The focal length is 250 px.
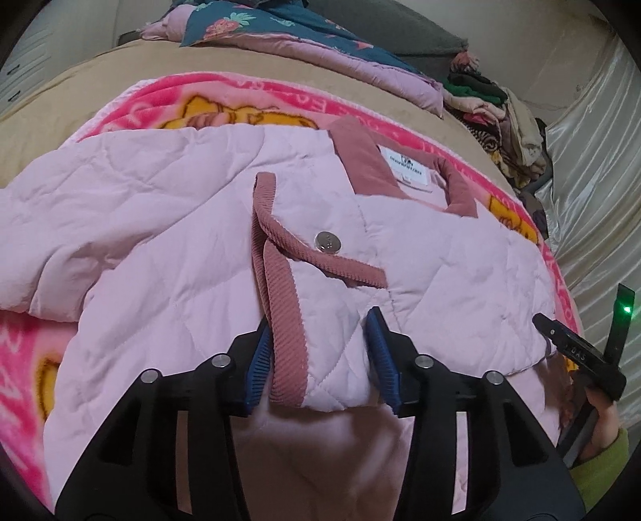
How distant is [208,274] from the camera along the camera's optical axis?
0.127m

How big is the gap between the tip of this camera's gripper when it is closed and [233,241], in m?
0.071

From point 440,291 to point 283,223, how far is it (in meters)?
0.111

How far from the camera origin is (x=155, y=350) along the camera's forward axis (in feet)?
0.301

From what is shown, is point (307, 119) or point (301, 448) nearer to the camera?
point (301, 448)

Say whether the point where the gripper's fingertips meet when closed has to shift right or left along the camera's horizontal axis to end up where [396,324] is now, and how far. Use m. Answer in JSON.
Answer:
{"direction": "right", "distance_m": 0.043}

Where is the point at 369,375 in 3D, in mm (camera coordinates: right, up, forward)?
(22, -53, 98)

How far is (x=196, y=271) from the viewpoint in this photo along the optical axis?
0.124m

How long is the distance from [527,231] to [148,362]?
698 millimetres

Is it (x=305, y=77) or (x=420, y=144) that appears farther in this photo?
(x=305, y=77)

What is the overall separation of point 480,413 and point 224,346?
11.2 centimetres

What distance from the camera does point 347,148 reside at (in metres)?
0.251

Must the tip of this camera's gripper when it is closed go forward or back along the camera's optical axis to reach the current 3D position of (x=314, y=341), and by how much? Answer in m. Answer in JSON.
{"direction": "back", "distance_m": 0.034}

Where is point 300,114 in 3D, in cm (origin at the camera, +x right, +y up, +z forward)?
(-3.1, 22.1, 34.2)

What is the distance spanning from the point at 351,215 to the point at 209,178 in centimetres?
11.0

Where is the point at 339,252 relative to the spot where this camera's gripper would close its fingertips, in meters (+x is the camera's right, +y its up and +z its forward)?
(0.011, 0.036, 0.007)

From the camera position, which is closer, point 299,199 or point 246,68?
point 299,199

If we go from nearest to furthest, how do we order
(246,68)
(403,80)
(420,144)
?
(420,144) → (246,68) → (403,80)

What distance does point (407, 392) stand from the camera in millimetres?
65

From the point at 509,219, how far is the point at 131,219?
2.066ft

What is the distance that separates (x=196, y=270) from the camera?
12.5 cm

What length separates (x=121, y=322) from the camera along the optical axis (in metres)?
0.090

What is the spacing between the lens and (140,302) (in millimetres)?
100

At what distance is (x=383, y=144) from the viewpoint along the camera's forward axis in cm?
32.4

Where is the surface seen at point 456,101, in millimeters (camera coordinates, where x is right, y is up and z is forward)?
(894, 1001, 1196)

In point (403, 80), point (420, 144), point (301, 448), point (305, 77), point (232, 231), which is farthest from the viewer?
point (403, 80)

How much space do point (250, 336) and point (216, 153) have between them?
0.544 feet
